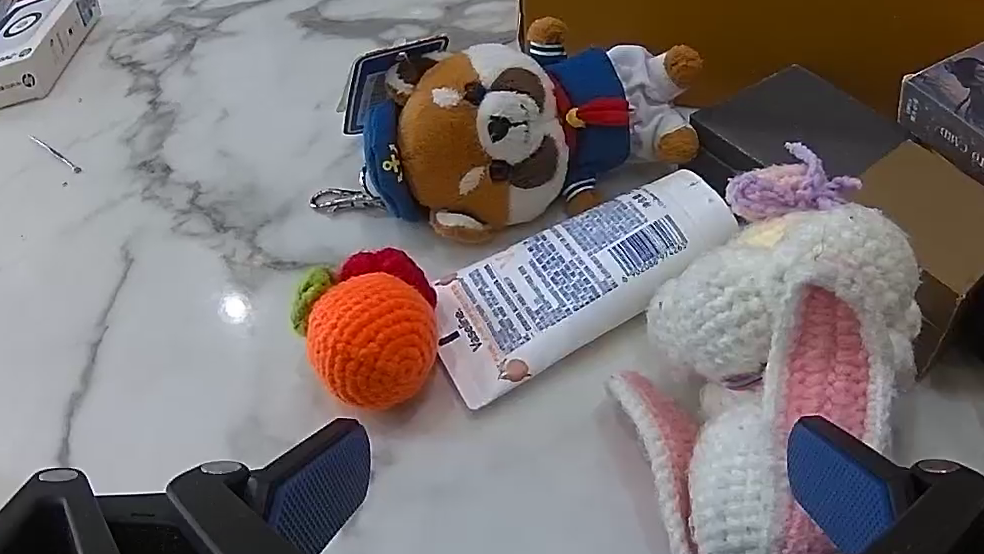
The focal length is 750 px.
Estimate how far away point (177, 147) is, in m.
0.340
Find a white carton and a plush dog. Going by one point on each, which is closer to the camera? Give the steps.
White carton: at (20, 63), depth ≈ 36.5 cm
Plush dog: at (481, 135), depth ≈ 26.1 cm
Comparison: 26.1 < 36.5
Closer: plush dog
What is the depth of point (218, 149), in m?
0.335
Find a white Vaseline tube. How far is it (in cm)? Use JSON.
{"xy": [541, 298], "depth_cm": 24.9}
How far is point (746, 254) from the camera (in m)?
0.200
